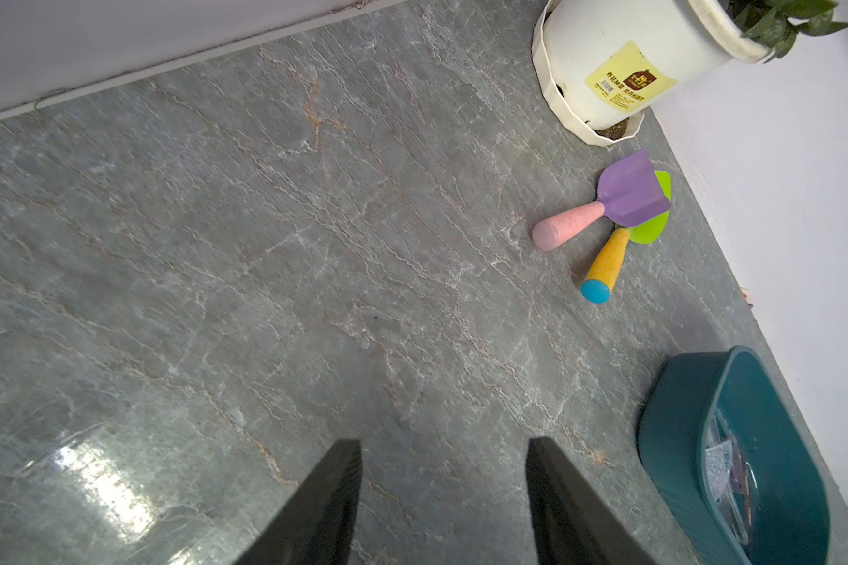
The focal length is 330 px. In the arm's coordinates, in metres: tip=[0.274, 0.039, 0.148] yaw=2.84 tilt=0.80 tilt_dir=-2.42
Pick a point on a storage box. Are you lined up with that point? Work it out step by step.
Storage box: pixel (673, 437)
Where the gripper would land if it went straight down: (337, 390)
Error right in the image ≈ 0.290 m
Error up in the image ≈ -0.051 m
Image right, in the arm's axes = (cos(yaw), sin(yaw)) = (cos(2.84), sin(2.84)) = (-0.955, 0.297)
Image up, in the arm's axes = (-sin(yaw), cos(yaw)) = (-0.297, -0.955)
Move = error right × image right + error up × image up = 0.290 × (-0.955, 0.297) + (-0.051) × (-0.297, -0.955) = (-0.262, 0.135) m
Target = tip + move = (0.274, 0.039) + (-0.262, 0.135) = (0.012, 0.174) m
Distance to move = √((-0.262)² + 0.135²) = 0.295 m
Lined up (within 0.02 m)? 0.295 ≥ 0.02, so no
